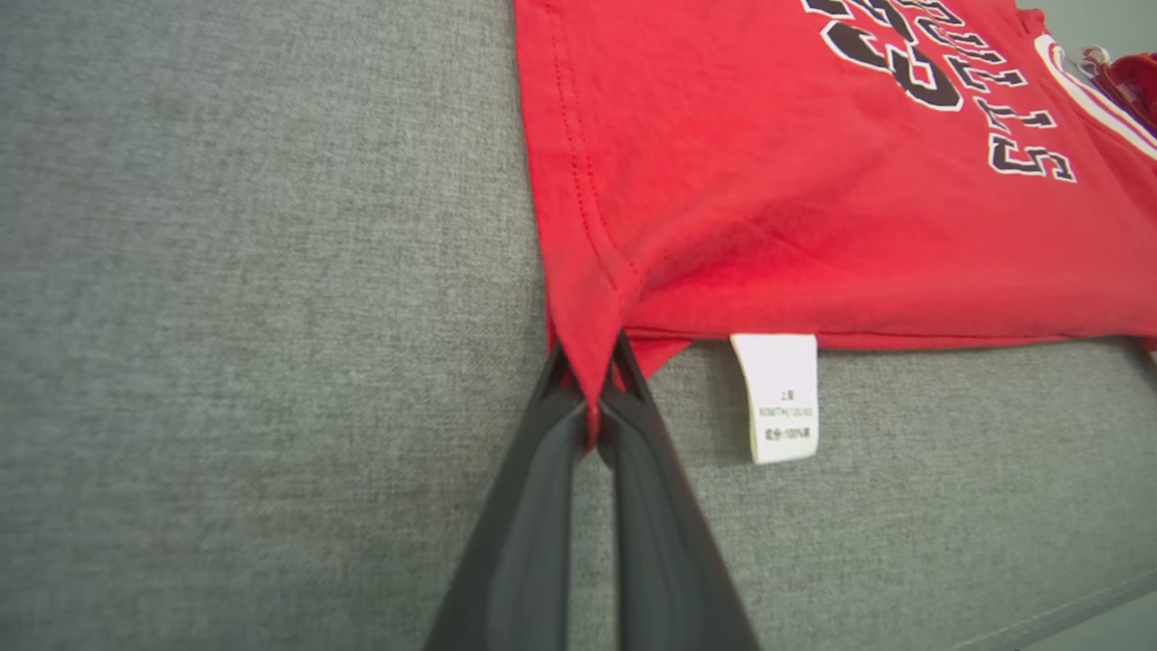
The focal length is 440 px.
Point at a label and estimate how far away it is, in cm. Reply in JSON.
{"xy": [781, 398], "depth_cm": 10.7}
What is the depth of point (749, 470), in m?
0.105
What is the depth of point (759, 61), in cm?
15.6
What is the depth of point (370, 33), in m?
0.114
